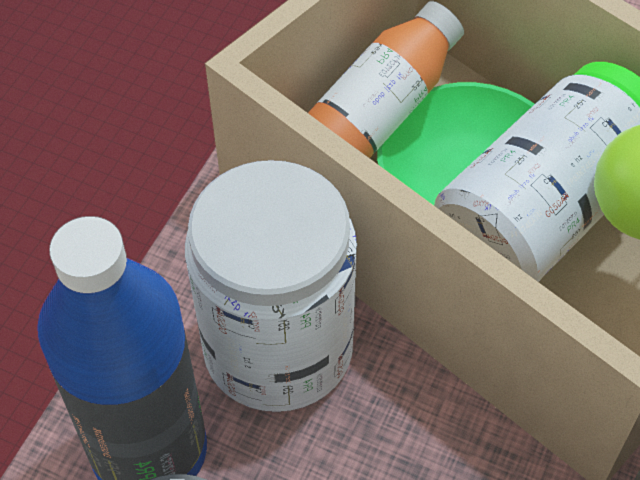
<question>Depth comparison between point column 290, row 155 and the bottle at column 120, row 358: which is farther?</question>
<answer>Point column 290, row 155</answer>
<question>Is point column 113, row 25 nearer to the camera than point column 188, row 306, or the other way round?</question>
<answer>Point column 188, row 306</answer>
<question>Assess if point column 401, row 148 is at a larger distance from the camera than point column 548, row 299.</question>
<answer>Yes</answer>
